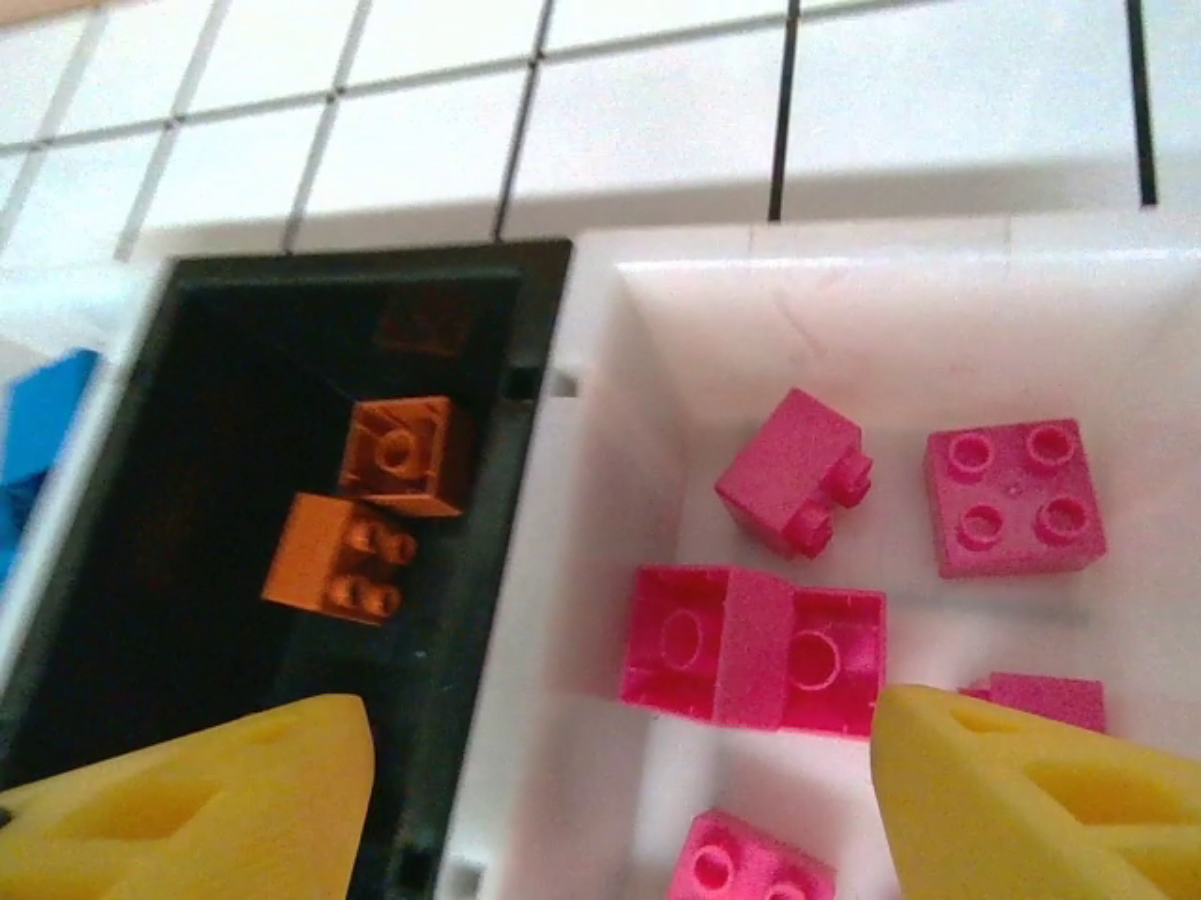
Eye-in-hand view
Prompt: In the wrist camera image, does the small orange-brown plastic brick at (340,554) need to be moved right or left to be at the black container at (156,645)?
Response: Left

Prompt: Is the small orange-brown plastic brick at (340,554) narrow enough to fit between fingers that open to 2 cm?
Response: Nope

